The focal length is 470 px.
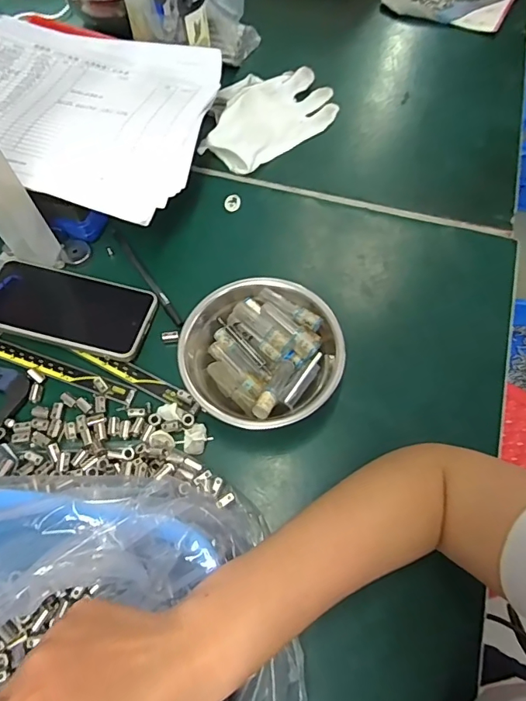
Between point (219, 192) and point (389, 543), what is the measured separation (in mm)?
382

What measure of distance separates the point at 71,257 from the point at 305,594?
1.243 ft

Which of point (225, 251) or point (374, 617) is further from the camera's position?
point (225, 251)

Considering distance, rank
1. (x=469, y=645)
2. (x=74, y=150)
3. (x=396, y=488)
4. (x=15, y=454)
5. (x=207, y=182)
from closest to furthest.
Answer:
(x=396, y=488) < (x=469, y=645) < (x=15, y=454) < (x=74, y=150) < (x=207, y=182)

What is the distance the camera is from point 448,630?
0.331 meters

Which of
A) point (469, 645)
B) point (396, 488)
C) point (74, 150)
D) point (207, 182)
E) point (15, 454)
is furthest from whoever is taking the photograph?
point (207, 182)

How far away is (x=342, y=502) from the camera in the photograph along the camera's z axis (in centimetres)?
29.3

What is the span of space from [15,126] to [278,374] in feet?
1.128

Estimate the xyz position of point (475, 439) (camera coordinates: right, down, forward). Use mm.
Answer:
(174, 73, 383)

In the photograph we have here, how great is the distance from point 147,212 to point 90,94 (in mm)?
174

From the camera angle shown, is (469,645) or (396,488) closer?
(396,488)

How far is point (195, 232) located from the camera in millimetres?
481

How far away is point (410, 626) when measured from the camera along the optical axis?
1.090ft

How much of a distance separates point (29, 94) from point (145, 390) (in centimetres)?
33.0

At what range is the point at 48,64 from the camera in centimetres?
50.0

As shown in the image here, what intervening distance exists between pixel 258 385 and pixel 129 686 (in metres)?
0.216

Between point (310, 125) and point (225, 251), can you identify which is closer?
point (225, 251)

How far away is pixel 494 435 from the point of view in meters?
0.383

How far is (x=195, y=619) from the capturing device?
9.24 inches

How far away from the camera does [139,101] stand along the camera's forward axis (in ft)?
1.551

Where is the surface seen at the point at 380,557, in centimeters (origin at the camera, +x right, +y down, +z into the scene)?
(6.9, 12.1, 27.2)

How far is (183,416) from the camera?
1.253 feet

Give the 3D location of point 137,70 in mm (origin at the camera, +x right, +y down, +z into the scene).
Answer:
(-136, -304, 506)
